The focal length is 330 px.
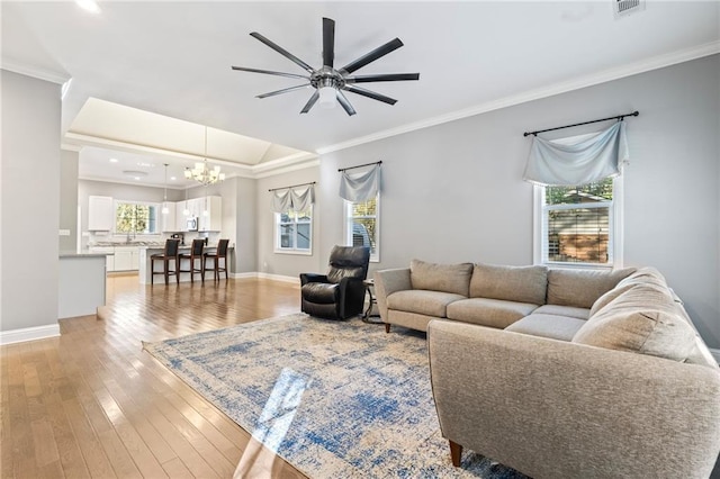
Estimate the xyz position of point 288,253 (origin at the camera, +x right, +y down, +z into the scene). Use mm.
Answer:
(-1750, 344, 8117)

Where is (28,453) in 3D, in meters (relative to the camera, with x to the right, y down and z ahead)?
(-1.68, 1.09, 1.68)

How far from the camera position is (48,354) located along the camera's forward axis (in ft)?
9.98

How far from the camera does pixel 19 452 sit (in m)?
1.69

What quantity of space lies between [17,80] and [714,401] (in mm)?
5588

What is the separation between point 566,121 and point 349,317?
3470 millimetres

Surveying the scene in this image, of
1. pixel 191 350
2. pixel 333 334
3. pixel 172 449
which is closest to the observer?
pixel 172 449

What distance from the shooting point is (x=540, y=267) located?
11.2 ft

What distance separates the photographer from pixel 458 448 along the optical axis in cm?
158

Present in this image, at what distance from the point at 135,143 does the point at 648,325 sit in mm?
7916

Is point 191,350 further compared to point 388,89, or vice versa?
point 388,89

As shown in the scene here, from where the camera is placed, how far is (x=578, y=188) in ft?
12.1

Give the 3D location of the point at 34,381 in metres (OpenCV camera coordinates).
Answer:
(-2.44, 1.07, 2.49)

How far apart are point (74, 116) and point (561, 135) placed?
658 cm

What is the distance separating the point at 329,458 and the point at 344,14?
301cm

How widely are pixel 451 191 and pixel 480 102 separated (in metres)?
1.18

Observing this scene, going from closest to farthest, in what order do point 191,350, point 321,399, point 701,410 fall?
point 701,410
point 321,399
point 191,350

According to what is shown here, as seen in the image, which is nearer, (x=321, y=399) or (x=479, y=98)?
(x=321, y=399)

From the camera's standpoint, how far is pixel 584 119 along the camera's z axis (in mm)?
3594

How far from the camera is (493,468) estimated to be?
159 centimetres

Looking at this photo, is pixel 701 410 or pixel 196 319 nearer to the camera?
pixel 701 410

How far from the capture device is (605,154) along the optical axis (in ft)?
11.0

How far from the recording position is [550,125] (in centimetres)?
382
